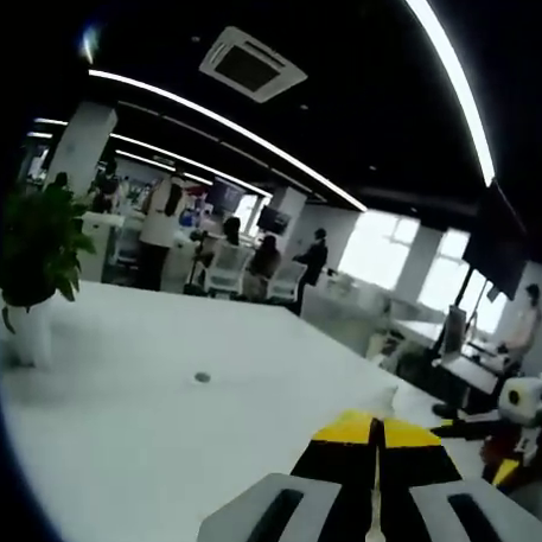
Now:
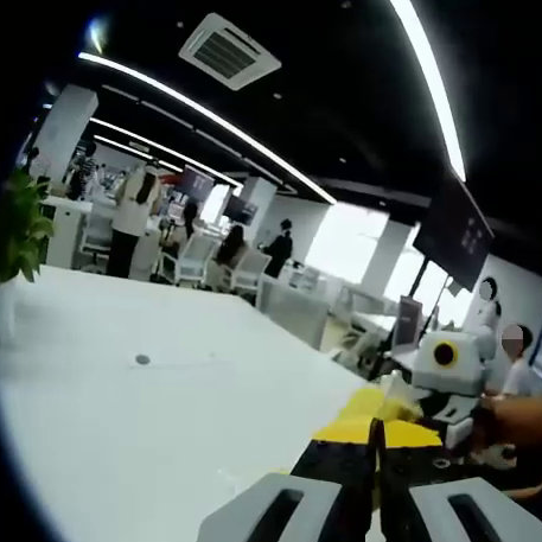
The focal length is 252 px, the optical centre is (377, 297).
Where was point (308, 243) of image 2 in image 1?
[341, 251]
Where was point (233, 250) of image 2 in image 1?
[266, 260]
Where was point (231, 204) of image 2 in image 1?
[264, 215]
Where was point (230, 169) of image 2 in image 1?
[258, 179]
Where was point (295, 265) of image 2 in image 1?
[329, 272]
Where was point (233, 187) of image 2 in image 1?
[261, 197]
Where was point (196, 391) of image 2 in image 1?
[262, 407]
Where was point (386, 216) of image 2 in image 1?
[417, 222]
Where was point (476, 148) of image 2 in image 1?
[504, 153]
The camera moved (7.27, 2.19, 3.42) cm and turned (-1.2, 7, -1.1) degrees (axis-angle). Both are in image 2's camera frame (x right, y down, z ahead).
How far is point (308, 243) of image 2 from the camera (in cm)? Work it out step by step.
Match in image 1: (341, 251)
Lens distortion: small
Corrected for the turn = (341, 251) rotated by (1.2, -7, 1.1) degrees = (310, 243)
Shift in x = 310 - 308 = 2 px, too small to triangulate
Depth ≈ 509.3 cm
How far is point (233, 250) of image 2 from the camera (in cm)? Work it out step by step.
Match in image 1: (266, 260)
Lens distortion: too large to triangulate
Depth ≈ 273.5 cm
